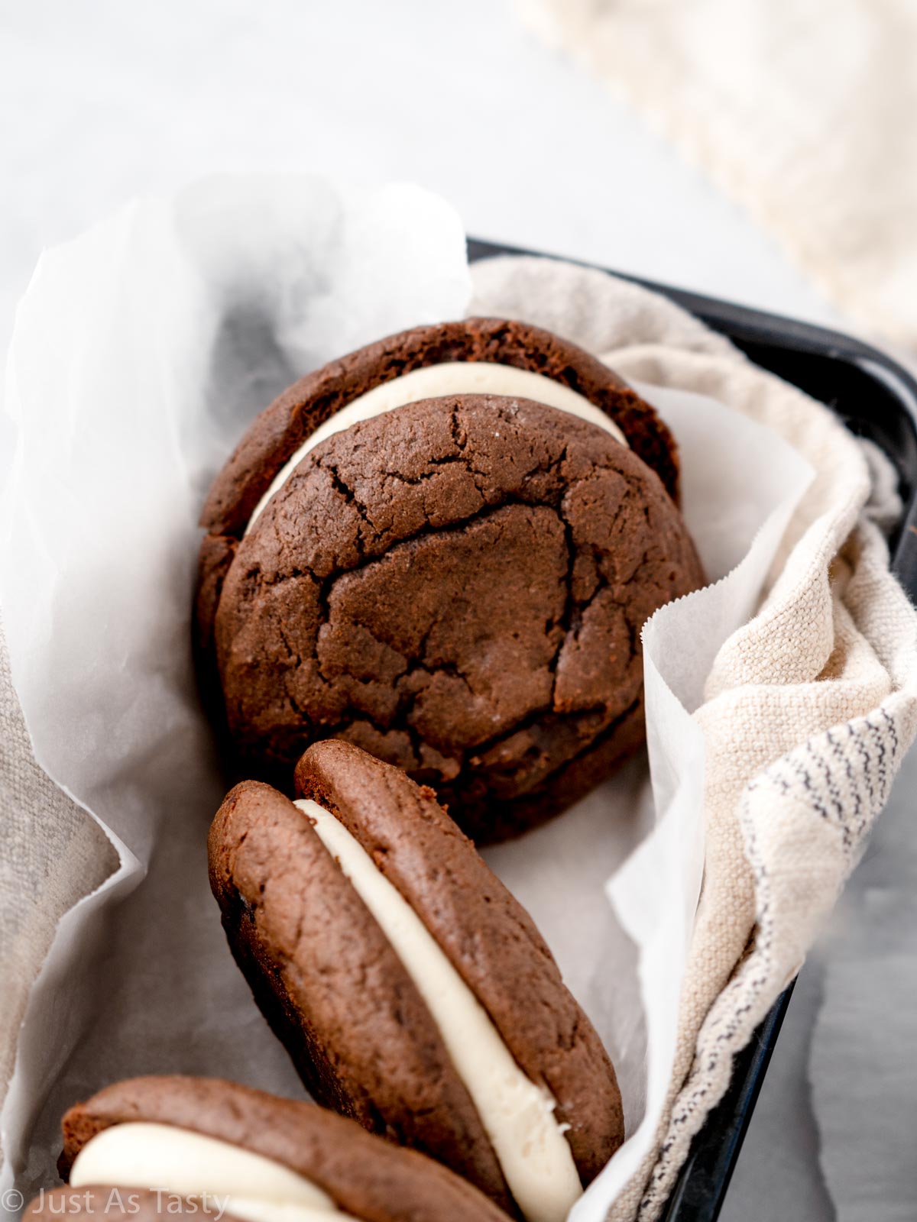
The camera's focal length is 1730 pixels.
the depth at the chocolate whoopie pie at <446, 568>, in centimeters?
=> roughly 23.7cm
So is the spot at <626, 791> further from the camera than 50cm, would you say? Return a boolean.
=> false
Where along the depth axis is the spot at <413, 376>, counting from the camera, in centimeters?
=> roughly 24.3cm
what's the real distance the chocolate whoopie pie at <446, 568> to the spot at <889, 414>
(Unit: centimeters)
=> roughly 8.7cm
Quick one: depth of the spot at <153, 431>, in centimeters?
=> roughly 25.5cm
How far does the camera sit from the spot at <889, 414>, in centimeters?
=> roughly 27.9cm
How far apart are the spot at <153, 431> and the spot at <413, 376> in real space, point to point, in centimeters?
=> roughly 4.1cm
